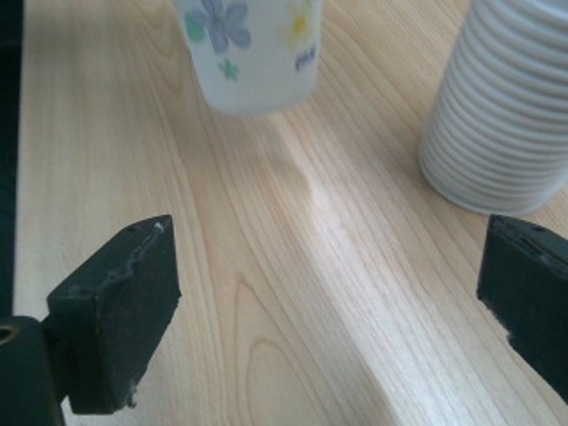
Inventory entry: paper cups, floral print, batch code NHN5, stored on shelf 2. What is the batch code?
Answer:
The batch code is NHN5.
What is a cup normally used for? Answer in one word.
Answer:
Drinking
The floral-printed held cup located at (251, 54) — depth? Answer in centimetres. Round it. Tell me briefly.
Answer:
Approximately 15 cm.
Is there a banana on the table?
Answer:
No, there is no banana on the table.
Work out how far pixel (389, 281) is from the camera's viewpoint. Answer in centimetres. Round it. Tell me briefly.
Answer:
Approximately 17 cm.
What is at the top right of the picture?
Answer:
It is a white stack of what look like nested cups.
